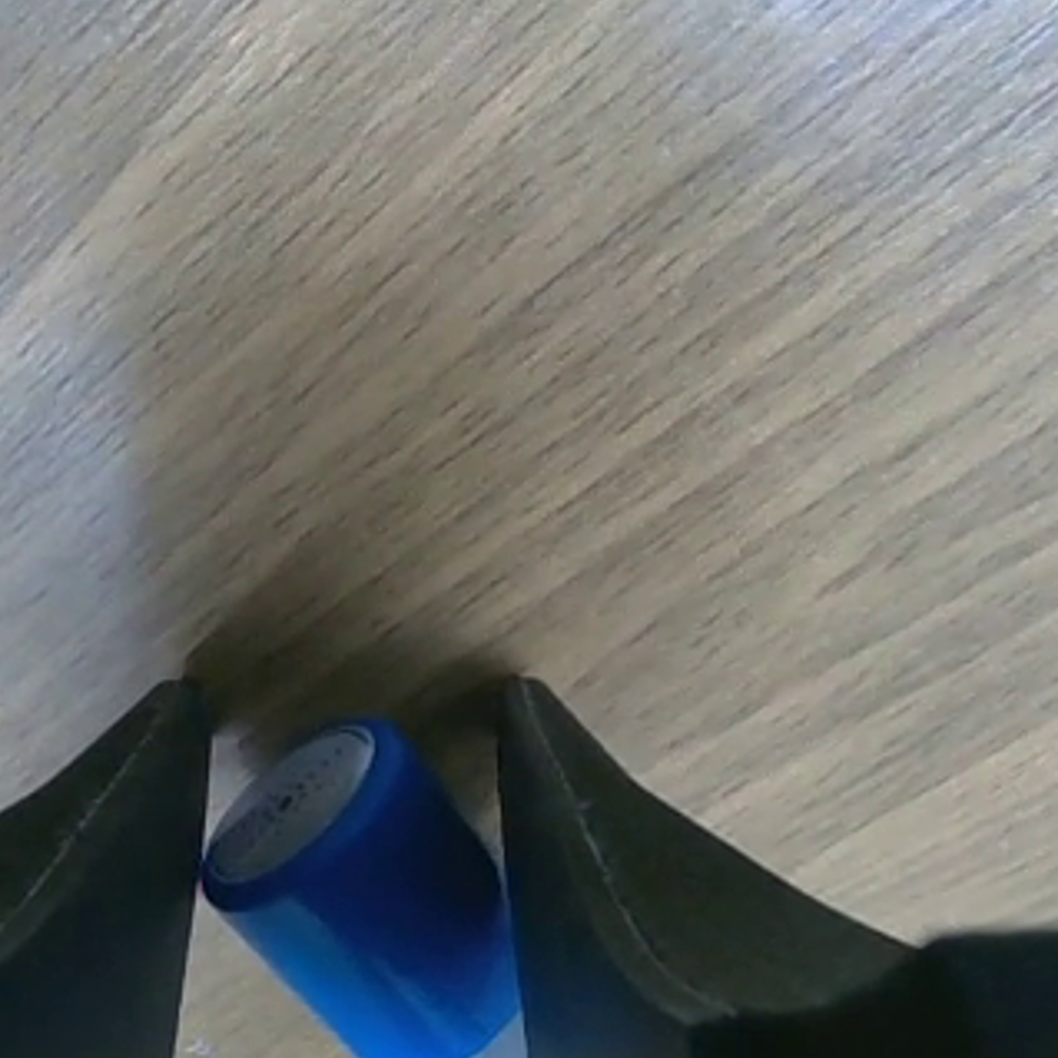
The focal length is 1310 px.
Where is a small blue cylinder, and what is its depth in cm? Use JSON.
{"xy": [343, 867], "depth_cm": 13.0}
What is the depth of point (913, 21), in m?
0.12
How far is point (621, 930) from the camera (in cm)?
7.8
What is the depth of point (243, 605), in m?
0.15
